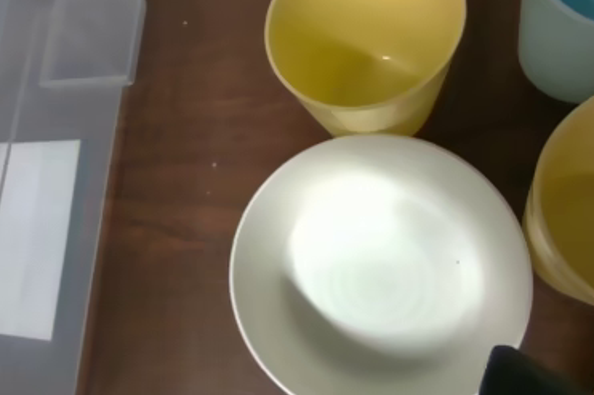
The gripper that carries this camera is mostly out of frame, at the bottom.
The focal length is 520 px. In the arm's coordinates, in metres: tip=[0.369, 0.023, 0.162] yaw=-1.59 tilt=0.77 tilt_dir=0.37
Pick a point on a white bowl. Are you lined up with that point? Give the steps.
White bowl: at (383, 277)
Where the gripper would land if it went straight down: (348, 357)
Gap right in the image ≈ 0.018 m
Gap up in the image ≈ 0.038 m
Image right, in the arm's axes = (cos(yaw), sin(yaw)) = (cos(-1.59), sin(-1.59)) = (-0.019, -1.000)
Image up, in the arm's axes = (-sin(yaw), cos(yaw)) = (1.000, -0.019)
Move = gap right × image right + gap up × image up = 0.018 × (-0.019, -1.000) + 0.038 × (1.000, -0.019) = (0.038, -0.019) m
Goal = tip + move = (0.369, 0.023) + (0.038, -0.019) = (0.407, 0.004) m
Distance to move = √(0.038² + (-0.019)²) = 0.042 m
Lined up (within 0.02 m)? 0.042 ≥ 0.02, so no
